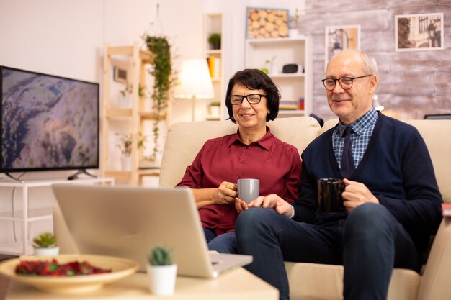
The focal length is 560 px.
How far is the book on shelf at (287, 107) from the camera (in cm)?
621.1
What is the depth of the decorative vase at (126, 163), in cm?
467.2
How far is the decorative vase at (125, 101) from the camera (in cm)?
477.7
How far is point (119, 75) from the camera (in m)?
4.883
